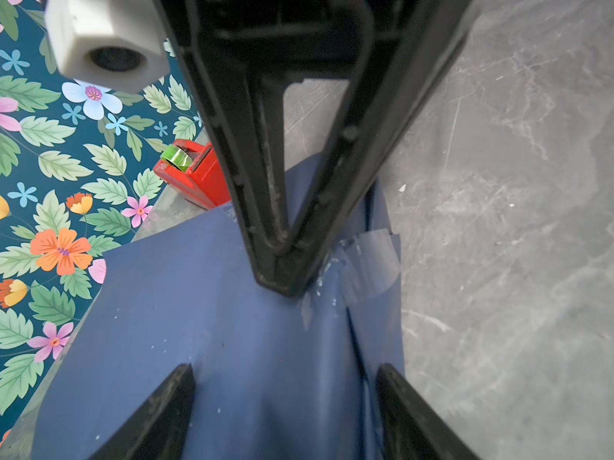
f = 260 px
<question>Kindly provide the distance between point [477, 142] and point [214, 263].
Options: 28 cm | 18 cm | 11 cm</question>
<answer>18 cm</answer>
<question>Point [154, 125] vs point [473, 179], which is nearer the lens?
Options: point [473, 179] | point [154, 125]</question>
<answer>point [473, 179]</answer>
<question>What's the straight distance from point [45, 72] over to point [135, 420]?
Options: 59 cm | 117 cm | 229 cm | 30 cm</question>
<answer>59 cm</answer>
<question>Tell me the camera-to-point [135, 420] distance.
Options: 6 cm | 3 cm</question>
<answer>6 cm</answer>
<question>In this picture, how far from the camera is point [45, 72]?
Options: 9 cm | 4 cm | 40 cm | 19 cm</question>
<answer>40 cm</answer>
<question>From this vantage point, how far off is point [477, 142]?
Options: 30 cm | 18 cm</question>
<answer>18 cm</answer>
